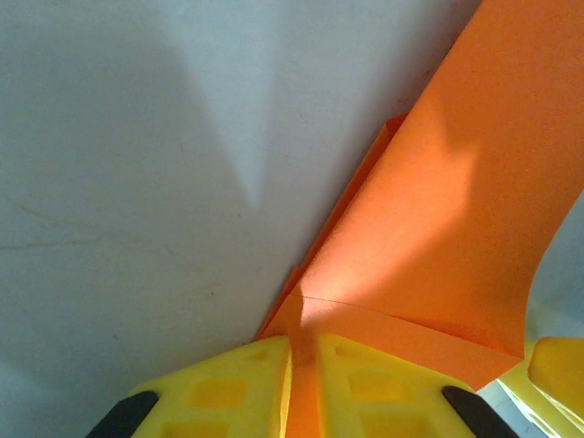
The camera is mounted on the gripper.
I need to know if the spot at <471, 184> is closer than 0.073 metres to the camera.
no
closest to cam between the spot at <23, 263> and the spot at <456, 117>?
the spot at <23, 263>
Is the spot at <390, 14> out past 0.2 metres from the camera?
no
